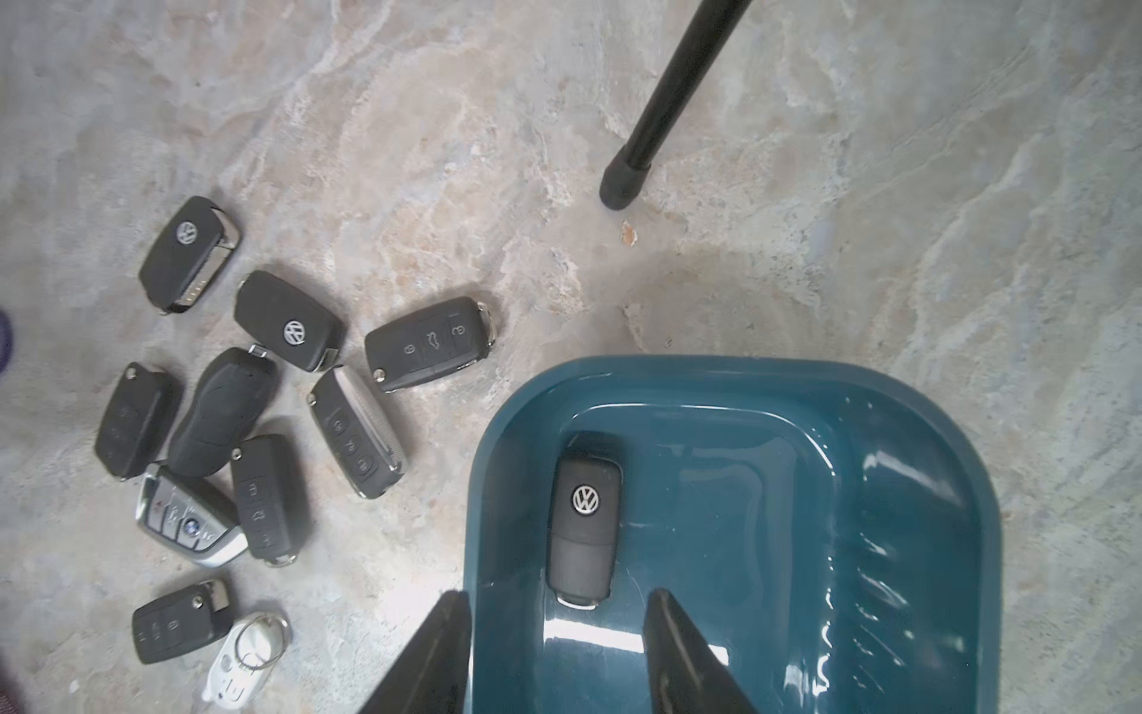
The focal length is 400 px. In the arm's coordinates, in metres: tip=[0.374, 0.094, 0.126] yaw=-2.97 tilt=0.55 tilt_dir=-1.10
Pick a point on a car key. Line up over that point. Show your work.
Car key: at (585, 525)
Spot straight below the gripper: (592, 506)
Offset right in the picture ≈ -0.004 m
Offset up in the picture ≈ -0.009 m
Picture right, in the arm's axes = (cos(yaw), sin(yaw)) = (cos(-2.97), sin(-2.97)) = (-0.985, -0.171)
Picture up, in the arm's axes = (-sin(yaw), cos(yaw)) = (0.171, -0.985)
Move = offset right × picture right + offset up × picture up = -0.004 × (-0.985, -0.171) + (-0.009) × (0.171, -0.985) = (0.002, 0.010) m
Target = tip + move = (0.374, 0.094) + (0.002, 0.010) = (0.376, 0.104) m
Length of the move = √(0.002² + 0.010²) = 0.010 m
Already lined up (within 0.02 m)? 0.010 < 0.02, so yes
